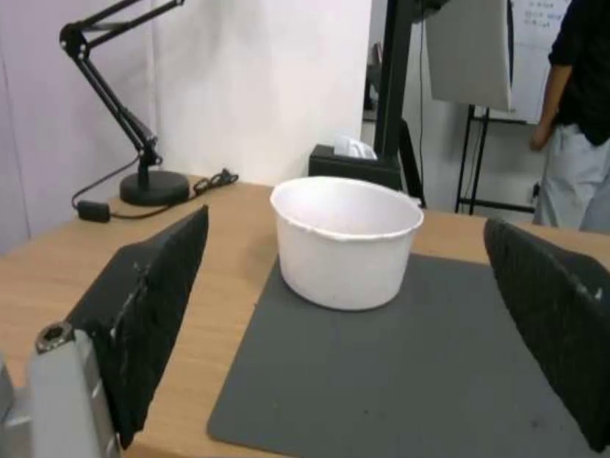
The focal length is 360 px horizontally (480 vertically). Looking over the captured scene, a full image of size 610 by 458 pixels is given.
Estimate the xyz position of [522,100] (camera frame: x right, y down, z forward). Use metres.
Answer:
(1.604, -0.710, 2.554)

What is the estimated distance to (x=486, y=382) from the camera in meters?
0.392

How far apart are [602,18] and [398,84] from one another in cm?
125.6

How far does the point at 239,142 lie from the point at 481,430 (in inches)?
29.40

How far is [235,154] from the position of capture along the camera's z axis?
3.067 ft

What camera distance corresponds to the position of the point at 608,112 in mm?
1551

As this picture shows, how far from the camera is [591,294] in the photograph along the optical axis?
0.265 ft

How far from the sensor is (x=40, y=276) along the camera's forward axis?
0.521m

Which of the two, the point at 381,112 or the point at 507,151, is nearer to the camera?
the point at 381,112

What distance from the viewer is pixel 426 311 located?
0.498 meters

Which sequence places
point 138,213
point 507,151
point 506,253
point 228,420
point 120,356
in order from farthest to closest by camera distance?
point 507,151 → point 138,213 → point 228,420 → point 506,253 → point 120,356

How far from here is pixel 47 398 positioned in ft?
0.213

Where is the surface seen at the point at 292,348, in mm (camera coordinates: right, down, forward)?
(-13, 105, 422)

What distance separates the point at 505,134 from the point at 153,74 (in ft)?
8.724

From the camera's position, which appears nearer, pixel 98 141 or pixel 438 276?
pixel 438 276

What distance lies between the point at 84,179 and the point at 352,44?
2.498ft

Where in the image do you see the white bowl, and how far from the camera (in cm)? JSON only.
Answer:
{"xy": [345, 240], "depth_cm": 43.6}

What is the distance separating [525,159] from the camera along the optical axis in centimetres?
272.3
